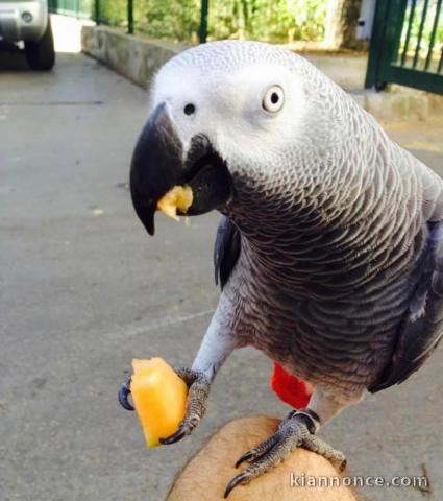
the mango piece in beak at (176, 201) span across (cm) ... 1.0
true width of the piece of yellow fruit at (157, 398) (cm) ... 2.4
the mango piece in beak at (176, 201) → the piece of yellow fruit at (157, 398) length (cm) ... 11.0
the piece of yellow fruit at (157, 398) end-to-end length (cm) ... 3.8
measured depth of the mango piece in beak at (176, 201) (cm) ... 33.5
